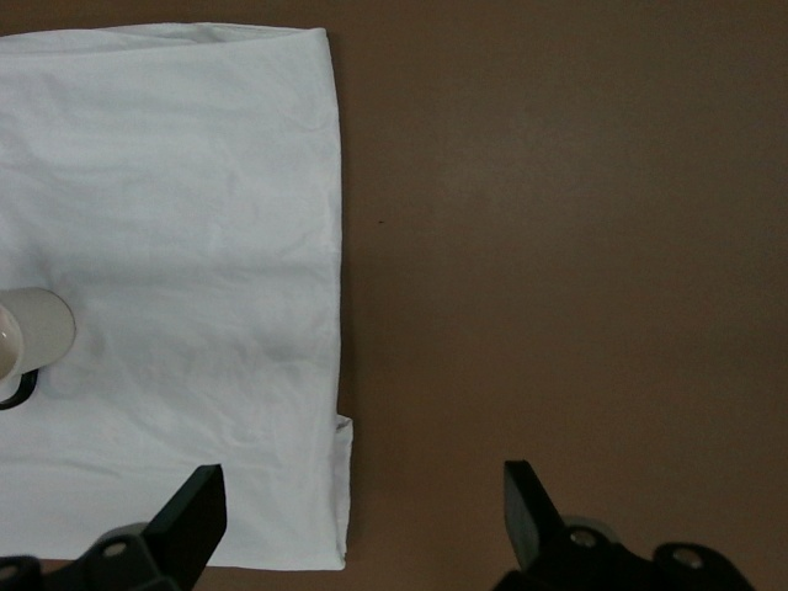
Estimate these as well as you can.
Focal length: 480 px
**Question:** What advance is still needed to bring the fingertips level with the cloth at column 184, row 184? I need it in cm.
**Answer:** 35.1 centimetres.

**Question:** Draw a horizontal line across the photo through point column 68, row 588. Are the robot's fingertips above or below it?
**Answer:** Above.

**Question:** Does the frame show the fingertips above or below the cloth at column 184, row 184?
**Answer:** Below.

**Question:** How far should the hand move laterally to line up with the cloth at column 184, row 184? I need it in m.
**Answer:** Left: 0.208 metres.

